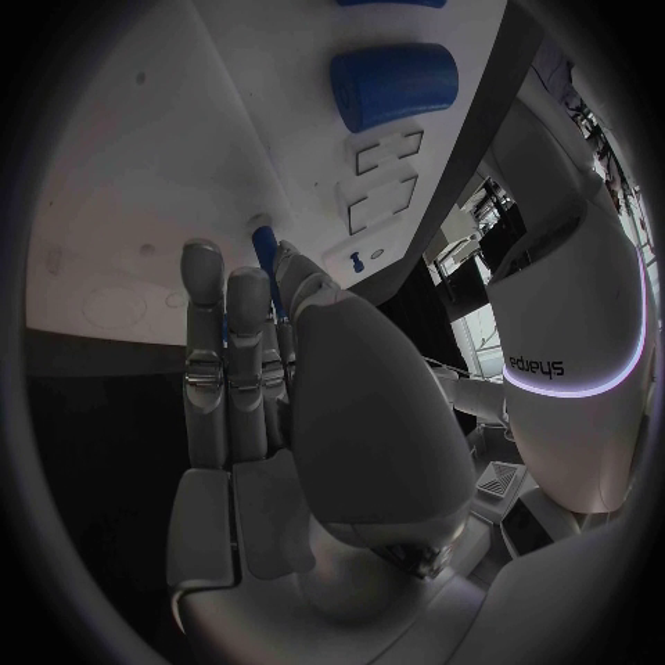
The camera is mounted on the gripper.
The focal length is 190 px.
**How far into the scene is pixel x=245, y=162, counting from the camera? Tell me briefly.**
Looks like 7.4 centimetres.

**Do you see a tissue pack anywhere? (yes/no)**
No.

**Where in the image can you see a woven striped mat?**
I can't spot any woven striped mat.

